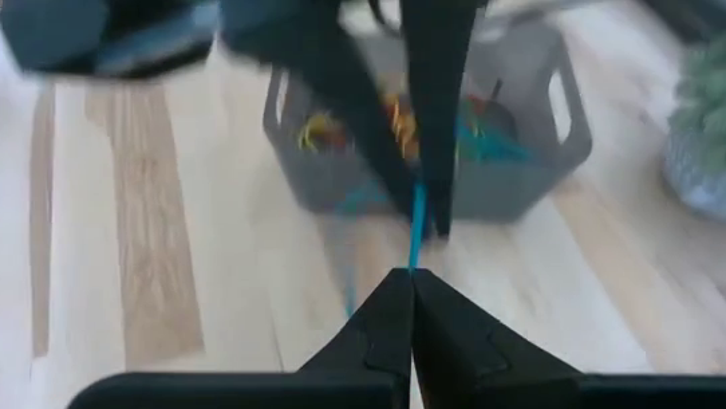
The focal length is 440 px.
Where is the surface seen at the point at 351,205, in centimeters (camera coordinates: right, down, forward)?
(-0.8, 0.1, 30.8)

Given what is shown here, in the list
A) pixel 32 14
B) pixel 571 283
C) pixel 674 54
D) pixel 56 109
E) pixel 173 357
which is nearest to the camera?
pixel 32 14

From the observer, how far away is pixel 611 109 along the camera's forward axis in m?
0.383

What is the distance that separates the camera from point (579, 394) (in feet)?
0.117

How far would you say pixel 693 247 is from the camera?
314mm

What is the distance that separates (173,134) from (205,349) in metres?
0.177

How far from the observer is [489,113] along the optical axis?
373 mm

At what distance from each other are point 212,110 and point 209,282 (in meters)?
0.153

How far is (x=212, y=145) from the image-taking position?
0.348 metres

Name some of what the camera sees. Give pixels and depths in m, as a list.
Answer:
- bin (527, 113): 0.356 m

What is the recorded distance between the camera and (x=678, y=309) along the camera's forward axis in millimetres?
289

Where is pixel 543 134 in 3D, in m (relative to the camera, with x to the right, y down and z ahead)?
(0.136, -0.053, 0.328)

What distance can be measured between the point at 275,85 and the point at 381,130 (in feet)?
0.574

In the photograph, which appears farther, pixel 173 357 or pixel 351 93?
pixel 173 357

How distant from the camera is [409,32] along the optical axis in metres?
0.110

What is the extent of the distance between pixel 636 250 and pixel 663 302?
0.040 metres

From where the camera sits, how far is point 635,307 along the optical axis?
0.948 ft

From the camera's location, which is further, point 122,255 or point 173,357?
point 122,255
